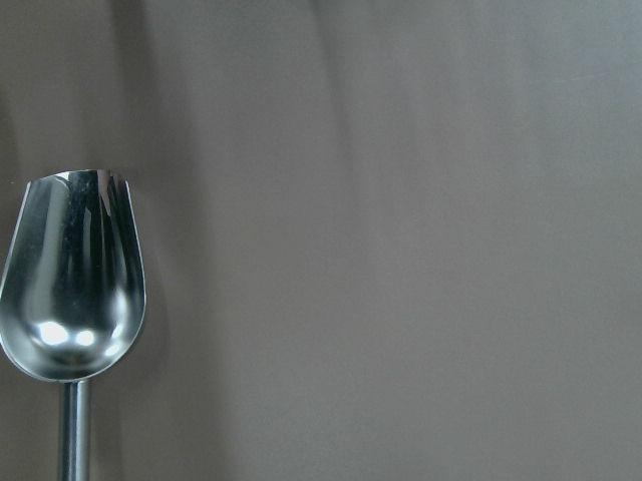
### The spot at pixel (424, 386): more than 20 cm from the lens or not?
Yes.

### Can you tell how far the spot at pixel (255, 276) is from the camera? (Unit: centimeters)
35.4 cm.

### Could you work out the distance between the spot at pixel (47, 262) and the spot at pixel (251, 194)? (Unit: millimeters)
148 mm.

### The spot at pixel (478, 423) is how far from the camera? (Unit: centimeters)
36.3 cm.

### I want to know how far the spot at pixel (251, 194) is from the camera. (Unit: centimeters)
35.4 cm.

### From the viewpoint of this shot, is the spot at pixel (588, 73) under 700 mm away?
Yes.

